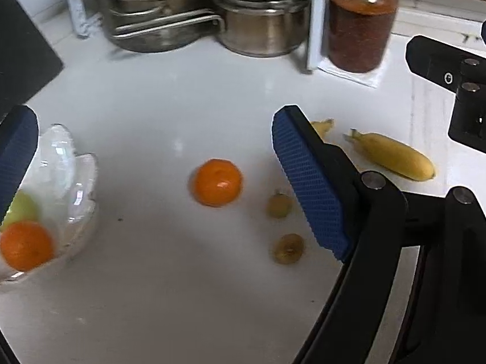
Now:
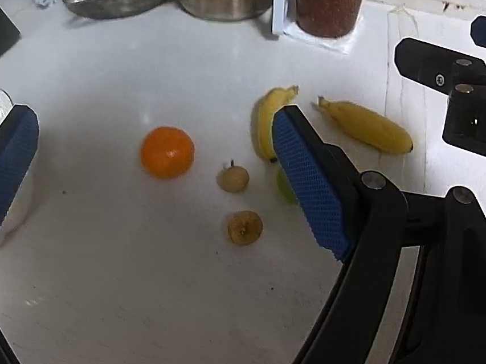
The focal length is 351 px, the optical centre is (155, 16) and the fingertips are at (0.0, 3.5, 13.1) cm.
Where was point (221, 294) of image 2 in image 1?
[268, 307]
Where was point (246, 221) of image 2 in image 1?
[292, 243]
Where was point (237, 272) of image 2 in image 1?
[281, 288]
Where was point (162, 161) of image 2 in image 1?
[213, 191]
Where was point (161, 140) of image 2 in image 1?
[213, 172]
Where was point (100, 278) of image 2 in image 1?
[156, 297]
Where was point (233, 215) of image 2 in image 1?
[280, 238]
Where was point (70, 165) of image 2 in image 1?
[124, 194]
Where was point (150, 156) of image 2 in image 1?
[202, 186]
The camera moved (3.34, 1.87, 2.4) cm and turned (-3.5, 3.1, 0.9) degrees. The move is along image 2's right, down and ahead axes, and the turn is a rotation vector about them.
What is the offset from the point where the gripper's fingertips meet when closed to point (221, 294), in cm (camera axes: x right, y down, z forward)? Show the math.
Match in image 1: (268, 307)
Lens distortion: too large to triangulate
Depth by eye ≈ 18.2 cm
Right of the camera ≈ 4.6 cm
Down from the camera ≈ 19.1 cm
Offset = (right, down, depth) − fingertips = (4.6, 19.1, 18.2) − (0.0, 3.5, 13.1) = (4.6, 15.6, 5.1) cm
Would the fingertips close on that exact spot? no
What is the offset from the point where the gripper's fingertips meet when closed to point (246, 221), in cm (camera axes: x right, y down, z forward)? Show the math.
Match in image 1: (292, 243)
Lens distortion: too large to triangulate
Depth by eye ≈ 21.2 cm
Right of the camera ≈ 6.5 cm
Down from the camera ≈ 14.6 cm
Offset = (right, down, depth) − fingertips = (6.5, 14.6, 21.2) − (0.0, 3.5, 13.1) = (6.5, 11.1, 8.1) cm
Would the fingertips close on that exact spot? no
